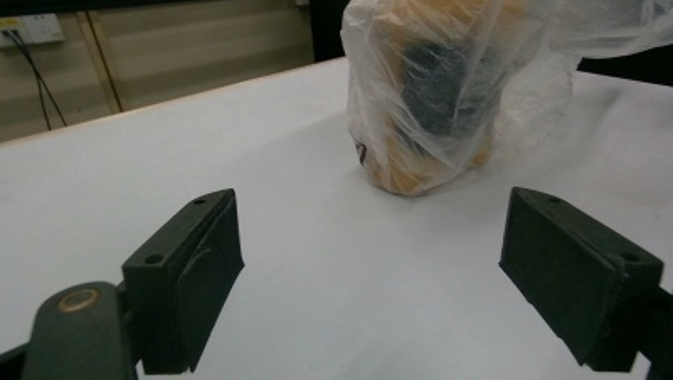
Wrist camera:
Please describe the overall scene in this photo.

Two dark gripper fingers reach in from the left and right over a white tabletop. Beyond them is an orange and dark object wrapped in clear plastic. Behind the table there is a beige surface, with a white socket and dark cables at the upper left.

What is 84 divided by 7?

It's 12.

which is nearer, the bag @ (x=451, y=86) or the point at (x=510, y=253)
Answer in a sentence.

That would be the point at (x=510, y=253).

How long would a straight line from the point at (x=495, y=172) to the bag @ (x=451, y=86) be? Tell me briefly.

Looks like 102 millimeters.

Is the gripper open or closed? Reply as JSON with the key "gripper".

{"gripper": "open"}

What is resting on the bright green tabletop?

The tabletop is white, not green, and something wrapped in clear plastic is resting on it.

